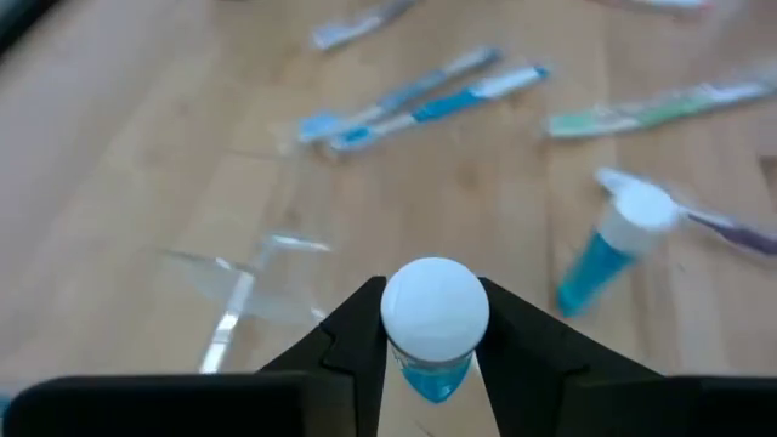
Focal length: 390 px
(1) In an unaltered print of this photo, which half, right or left, should you tell a friend to check for the small teal bottle @ (640, 217)?
Solution: Right.
(2) The gripper is over the small teal bottle @ (640, 217) and must go to the white cap @ (435, 299). Which way across the image should it move, left or right?
Solution: Left.
(3) If the toothbrush @ (324, 125) and the small teal bottle @ (640, 217) swapped places, would the toothbrush @ (324, 125) look bigger to the camera afterward?
Solution: Yes.
(4) If someone denied that the small teal bottle @ (640, 217) is nearer the camera than the white cap @ (435, 299), would they be right or wrong?
Solution: Right.
(5) Suppose someone stood far beyond both objects, looking straight back toward the camera. Which would be farther from them, the toothbrush @ (324, 125) or the white cap @ (435, 299)?
Solution: The white cap.
